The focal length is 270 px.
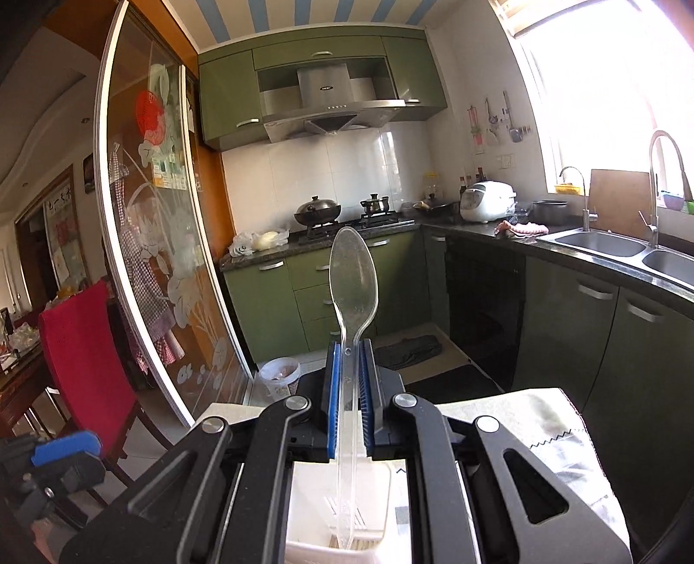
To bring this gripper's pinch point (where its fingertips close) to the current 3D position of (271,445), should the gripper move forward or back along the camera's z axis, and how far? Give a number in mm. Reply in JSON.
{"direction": "back", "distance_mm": 70}

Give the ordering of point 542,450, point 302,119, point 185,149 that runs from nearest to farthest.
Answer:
point 542,450 < point 185,149 < point 302,119

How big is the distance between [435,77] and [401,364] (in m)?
2.055

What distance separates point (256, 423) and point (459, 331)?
4.983ft

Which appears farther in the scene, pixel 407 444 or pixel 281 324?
pixel 281 324

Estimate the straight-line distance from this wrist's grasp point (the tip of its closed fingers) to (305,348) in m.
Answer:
1.675

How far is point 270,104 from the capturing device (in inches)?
65.36

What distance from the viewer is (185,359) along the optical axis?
0.908 meters

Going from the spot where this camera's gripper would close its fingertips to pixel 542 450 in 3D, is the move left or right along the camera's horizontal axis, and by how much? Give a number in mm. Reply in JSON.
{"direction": "right", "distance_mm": 235}

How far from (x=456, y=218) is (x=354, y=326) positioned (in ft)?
5.237

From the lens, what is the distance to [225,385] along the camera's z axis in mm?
1222

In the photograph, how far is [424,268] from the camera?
5.494ft

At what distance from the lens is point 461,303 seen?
1319 mm

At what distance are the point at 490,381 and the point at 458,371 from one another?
210 mm

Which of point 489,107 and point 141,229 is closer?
point 141,229

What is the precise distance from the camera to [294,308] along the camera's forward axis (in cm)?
164.0

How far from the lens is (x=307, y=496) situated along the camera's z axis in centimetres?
23.7

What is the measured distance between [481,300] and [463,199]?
0.568 meters

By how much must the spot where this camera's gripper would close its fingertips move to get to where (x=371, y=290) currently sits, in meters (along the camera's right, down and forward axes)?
(0.012, -0.034, 0.002)

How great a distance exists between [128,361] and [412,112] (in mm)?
2429

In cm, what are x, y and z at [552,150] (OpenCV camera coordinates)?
(113.1, -74.0, 99.1)

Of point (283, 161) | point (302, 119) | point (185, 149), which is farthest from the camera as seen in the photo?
point (283, 161)

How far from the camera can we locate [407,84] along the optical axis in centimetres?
145.8

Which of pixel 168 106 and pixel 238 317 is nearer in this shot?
pixel 168 106

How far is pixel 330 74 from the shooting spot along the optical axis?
4.716 feet

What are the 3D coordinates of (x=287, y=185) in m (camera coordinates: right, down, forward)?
(-0.440, -0.765, 1.916)

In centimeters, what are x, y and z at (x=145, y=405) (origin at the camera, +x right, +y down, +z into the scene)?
(-141.4, 84.2, 135.4)
